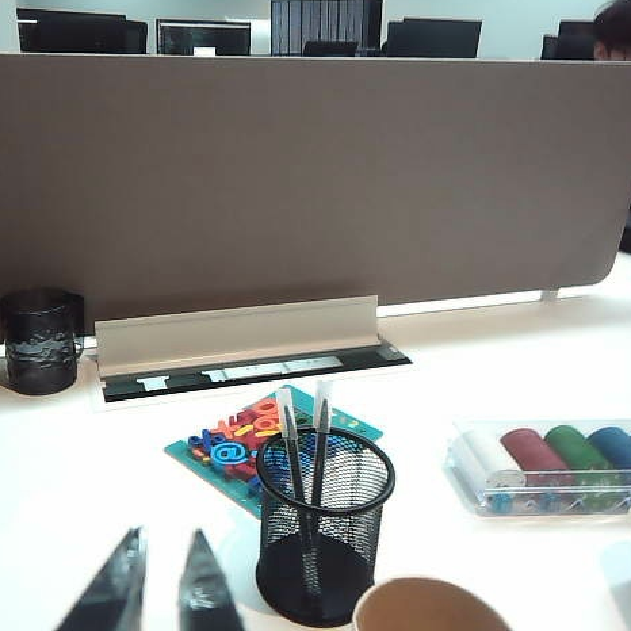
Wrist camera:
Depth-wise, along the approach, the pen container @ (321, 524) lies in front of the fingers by 19.7 cm.
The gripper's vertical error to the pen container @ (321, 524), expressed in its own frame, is 21.5 cm down.
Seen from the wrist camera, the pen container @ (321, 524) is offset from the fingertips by 6.5 cm right.
